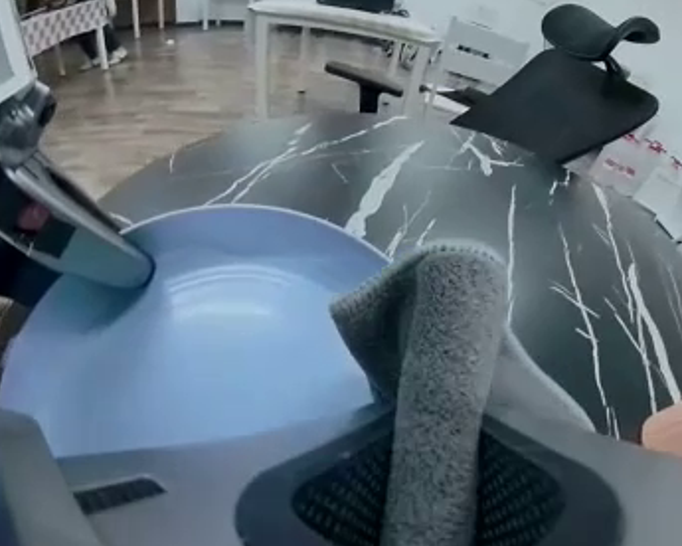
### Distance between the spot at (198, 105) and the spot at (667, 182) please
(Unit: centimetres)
389.0 centimetres

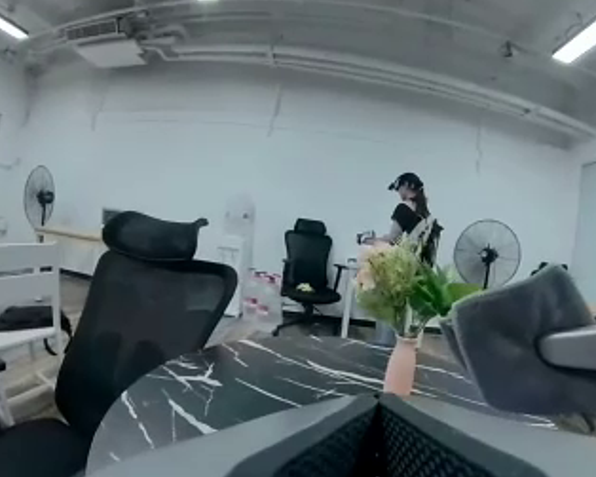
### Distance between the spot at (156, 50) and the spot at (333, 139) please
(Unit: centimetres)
233.8 centimetres

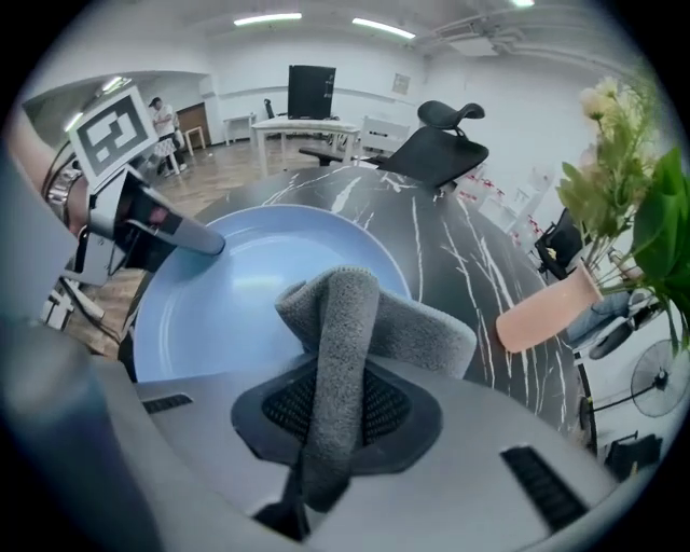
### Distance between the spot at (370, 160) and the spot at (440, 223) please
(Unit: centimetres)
146.3 centimetres

